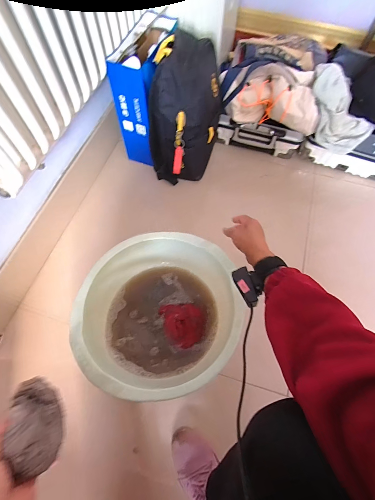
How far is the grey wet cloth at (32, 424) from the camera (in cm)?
31.2
